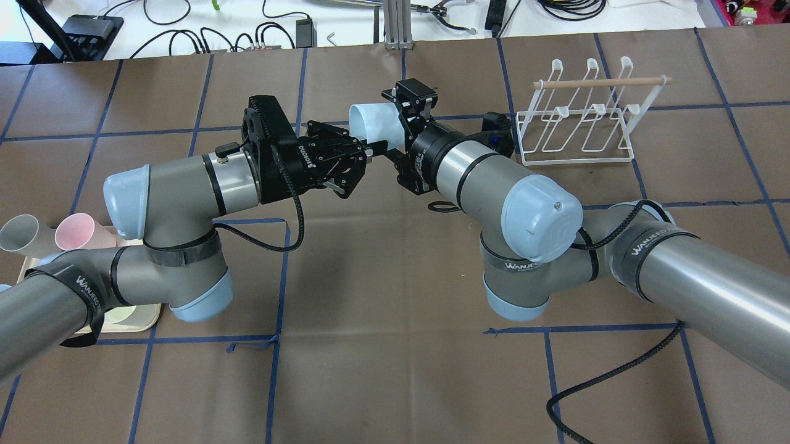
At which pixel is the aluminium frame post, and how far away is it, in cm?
(398, 37), 103.7 cm
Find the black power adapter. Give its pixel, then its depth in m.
(306, 38), 1.189 m
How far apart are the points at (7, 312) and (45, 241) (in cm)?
55.6
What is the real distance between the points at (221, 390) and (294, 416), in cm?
14.1
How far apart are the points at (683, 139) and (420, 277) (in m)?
0.638
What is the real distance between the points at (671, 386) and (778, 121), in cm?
64.5
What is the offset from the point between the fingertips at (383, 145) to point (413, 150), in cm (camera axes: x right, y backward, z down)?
3.9, 7.5, 1.9
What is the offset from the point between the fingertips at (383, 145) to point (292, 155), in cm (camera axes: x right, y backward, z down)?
-10.6, 8.7, 2.7
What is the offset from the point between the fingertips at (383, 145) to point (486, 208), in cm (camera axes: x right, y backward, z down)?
10.8, 16.9, 9.4
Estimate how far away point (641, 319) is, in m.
0.774
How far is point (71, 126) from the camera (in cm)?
103.8
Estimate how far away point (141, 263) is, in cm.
50.3
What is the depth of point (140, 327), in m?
0.804
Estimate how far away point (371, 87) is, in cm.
103.2
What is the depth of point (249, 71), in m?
1.081
